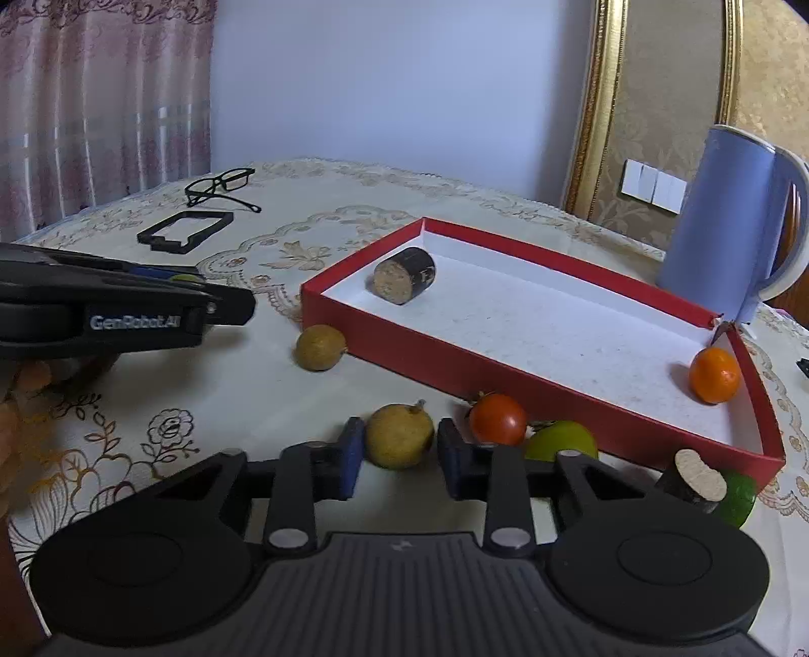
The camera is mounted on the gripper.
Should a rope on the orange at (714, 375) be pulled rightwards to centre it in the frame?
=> no
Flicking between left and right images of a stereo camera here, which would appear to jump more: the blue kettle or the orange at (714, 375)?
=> the orange
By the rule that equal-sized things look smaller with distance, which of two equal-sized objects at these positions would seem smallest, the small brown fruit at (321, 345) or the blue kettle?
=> the blue kettle
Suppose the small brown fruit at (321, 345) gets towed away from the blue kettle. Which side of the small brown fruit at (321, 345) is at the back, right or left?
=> right
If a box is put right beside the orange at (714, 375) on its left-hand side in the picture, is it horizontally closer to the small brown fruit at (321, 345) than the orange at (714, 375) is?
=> yes
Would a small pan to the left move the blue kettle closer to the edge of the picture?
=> yes
